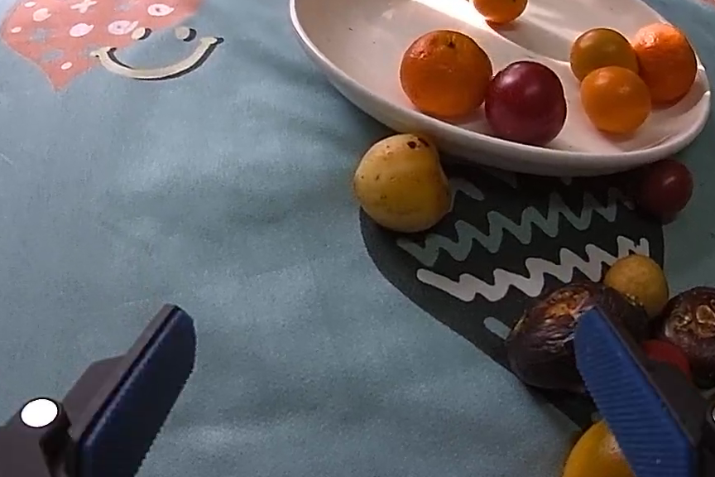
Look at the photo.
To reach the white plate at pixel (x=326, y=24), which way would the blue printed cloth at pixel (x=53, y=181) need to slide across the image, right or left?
Right.
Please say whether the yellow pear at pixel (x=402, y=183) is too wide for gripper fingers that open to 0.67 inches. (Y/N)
Y.
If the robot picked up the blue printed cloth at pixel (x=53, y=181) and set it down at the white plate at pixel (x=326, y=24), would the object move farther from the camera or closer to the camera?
Farther.
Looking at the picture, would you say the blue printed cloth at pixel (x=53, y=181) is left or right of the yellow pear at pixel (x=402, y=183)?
Left.
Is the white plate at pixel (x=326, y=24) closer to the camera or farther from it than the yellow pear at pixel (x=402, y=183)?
Farther.
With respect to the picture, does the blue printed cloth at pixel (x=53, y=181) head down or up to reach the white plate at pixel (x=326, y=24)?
Up.
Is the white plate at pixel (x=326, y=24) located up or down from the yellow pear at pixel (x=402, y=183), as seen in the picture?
Up.
